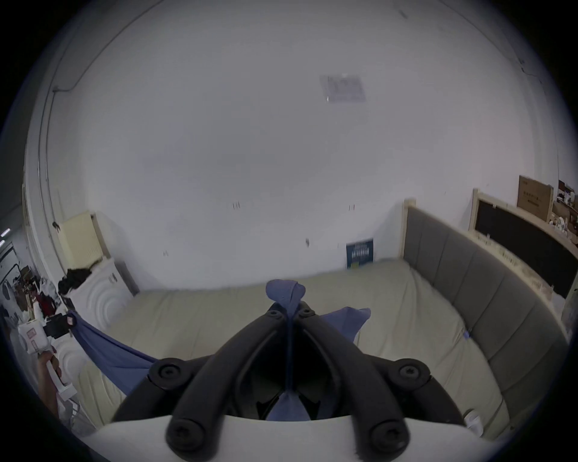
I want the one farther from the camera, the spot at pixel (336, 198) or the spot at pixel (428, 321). Farther: the spot at pixel (336, 198)
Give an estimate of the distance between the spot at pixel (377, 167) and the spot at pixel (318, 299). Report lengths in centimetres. 75.3 centimeters
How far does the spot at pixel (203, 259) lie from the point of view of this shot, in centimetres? Somewhere near 100.9 centimeters.
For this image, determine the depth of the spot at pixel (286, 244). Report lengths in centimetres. I'd say 96.9 centimeters.
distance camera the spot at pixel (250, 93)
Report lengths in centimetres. 66.5 centimeters, roughly.
